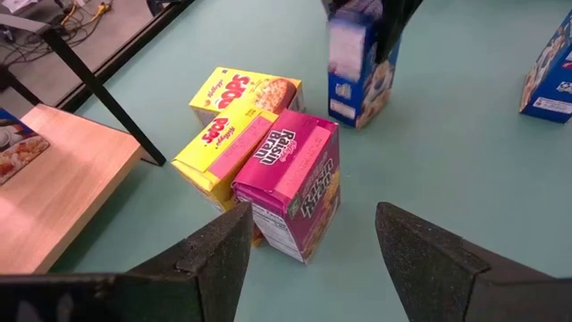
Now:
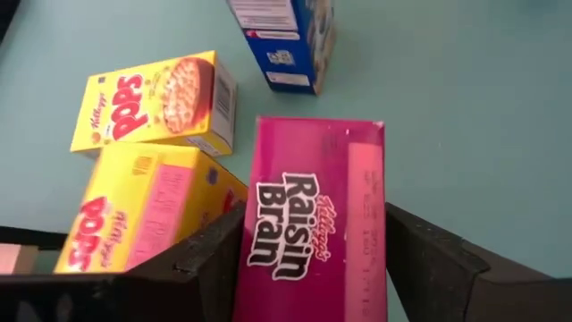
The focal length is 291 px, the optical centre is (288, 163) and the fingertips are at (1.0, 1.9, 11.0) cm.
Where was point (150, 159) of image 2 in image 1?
[255, 112]
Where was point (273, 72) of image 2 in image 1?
[335, 100]
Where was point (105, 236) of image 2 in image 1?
[222, 134]
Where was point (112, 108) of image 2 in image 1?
[224, 90]
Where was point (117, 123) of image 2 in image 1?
[223, 100]
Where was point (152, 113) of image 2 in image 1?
[247, 101]
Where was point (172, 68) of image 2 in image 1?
[271, 81]
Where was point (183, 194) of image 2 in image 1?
[263, 131]
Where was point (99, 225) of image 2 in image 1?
[221, 128]
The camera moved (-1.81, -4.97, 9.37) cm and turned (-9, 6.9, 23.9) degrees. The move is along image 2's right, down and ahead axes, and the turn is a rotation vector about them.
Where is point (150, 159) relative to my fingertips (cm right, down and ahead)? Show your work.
In image 1: (255, 112)
Lens distortion: small
Without the rotation = (255, 112) rotated by (9, -6.9, -23.9) degrees = (189, 89)
Parallax in y = 89 - 159 = -70 px
Pixels from centre = 89 - 163 = -74 px
Depth = (focal length * move down - pixels from centre * move ahead) / parallax = (291 * (-4.97) - (-74) * 9.37) / (-70) = (-1446.27 - (-693.38)) / (-70) = -752.89 / (-70) = 10.8 cm
Right of the camera = (x - centre x) * depth / focal length = (150 - 288) * 10.8 / 291 = -5.1 cm
Down from the camera = (y - centre y) * depth / focal length = (159 - 163) * 10.8 / 291 = -0.1 cm
Offset = (right, down, depth) - fingertips = (-5.1, -0.1, 10.8) - (1.0, 1.9, 11.0) = (-6.1, -2.0, -0.2) cm
Between the fingers? no
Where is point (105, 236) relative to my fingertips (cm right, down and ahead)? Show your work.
In image 1: (222, 134)
Lens distortion: small
Without the rotation = (222, 134) rotated by (9, -6.9, -23.9) degrees = (167, 125)
Parallax in y = 125 - 236 = -111 px
Pixels from centre = 125 - 163 = -38 px
Depth = (focal length * move down - pixels from centre * move ahead) / parallax = (291 * (-4.97) - (-38) * 9.37) / (-111) = (-1446.27 - (-356.06)) / (-111) = -1090.21 / (-111) = 9.8 cm
Right of the camera = (x - centre x) * depth / focal length = (105 - 288) * 9.8 / 291 = -6.2 cm
Down from the camera = (y - centre y) * depth / focal length = (236 - 163) * 9.8 / 291 = 2.5 cm
Offset = (right, down, depth) - fingertips = (-6.2, 2.5, 9.8) - (1.0, 1.9, 11.0) = (-7.2, 0.6, -1.2) cm
Between the fingers? no
